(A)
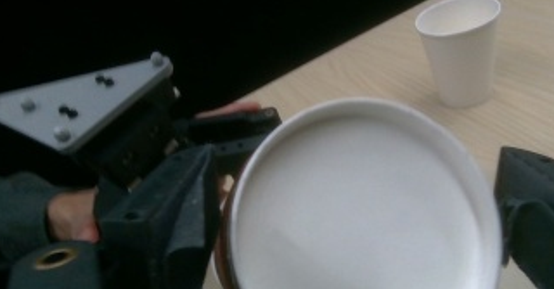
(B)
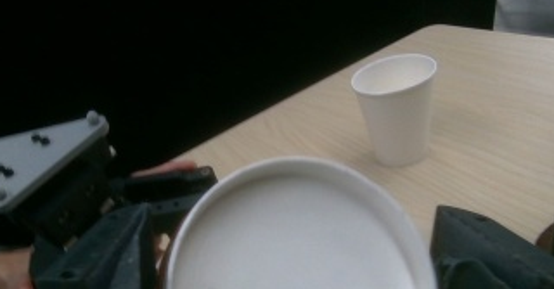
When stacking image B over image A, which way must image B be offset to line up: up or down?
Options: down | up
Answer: up
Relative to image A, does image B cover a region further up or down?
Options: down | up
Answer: up
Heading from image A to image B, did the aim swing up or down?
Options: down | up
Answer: up
